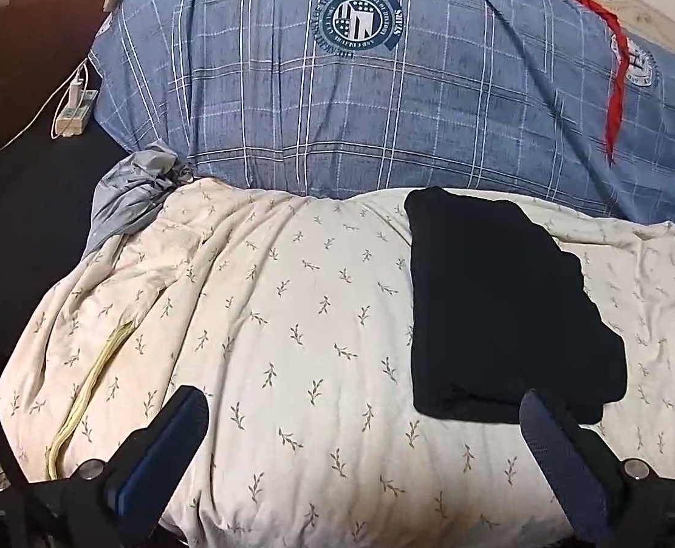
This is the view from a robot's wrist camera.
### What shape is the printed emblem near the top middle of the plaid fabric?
Round, like a circular badge.

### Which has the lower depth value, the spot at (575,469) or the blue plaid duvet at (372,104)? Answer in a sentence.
Between the spot at (575,469) and the blue plaid duvet at (372,104), the one closer to the camera is the spot at (575,469).

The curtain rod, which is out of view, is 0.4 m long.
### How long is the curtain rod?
0.4 m

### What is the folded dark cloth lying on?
The folded dark cloth is lying on the cream leaf-print fabric.

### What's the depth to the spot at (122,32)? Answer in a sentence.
The spot at (122,32) appears at a camera distance of 554 mm.

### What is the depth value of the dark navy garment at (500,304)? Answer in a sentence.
From the lens, the dark navy garment at (500,304) is about 362 mm away.

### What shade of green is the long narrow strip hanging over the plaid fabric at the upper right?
It isn't green; it's red.

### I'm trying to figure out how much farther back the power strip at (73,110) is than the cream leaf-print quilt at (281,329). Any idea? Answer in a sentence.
Along the optical axis, the power strip at (73,110) is offset behind the cream leaf-print quilt at (281,329) by 159 mm.

